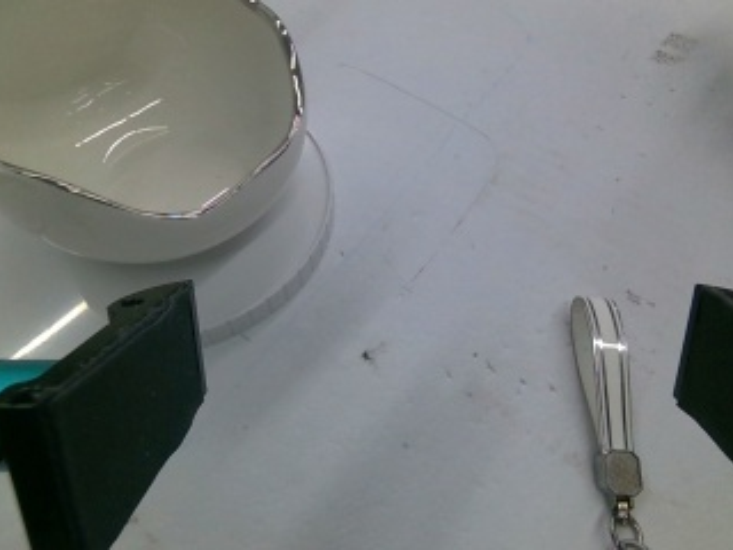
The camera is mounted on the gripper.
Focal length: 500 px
Prompt: How far away does the bowl at 120,127 sit from the point where this was shot?
1. 904 mm
2. 249 mm
3. 131 mm
4. 475 mm
Response: 2. 249 mm

Prompt: How far away does the strap at 603,354 sit from the point where this was shot?
1. 219 mm
2. 113 mm
Response: 1. 219 mm

Prompt: How far away does the spot at 619,333 sit from the point where this was shot?
1. 224 mm
2. 492 mm
Response: 1. 224 mm

Prompt: How far away does the spot at 427,232 sit from the point where this was shot?
1. 163 mm
2. 271 mm
3. 98 mm
4. 451 mm
Response: 2. 271 mm

Prompt: How far away does the spot at 727,120 sit from the point where this was shot?
1. 165 mm
2. 335 mm
3. 82 mm
4. 677 mm
Response: 2. 335 mm

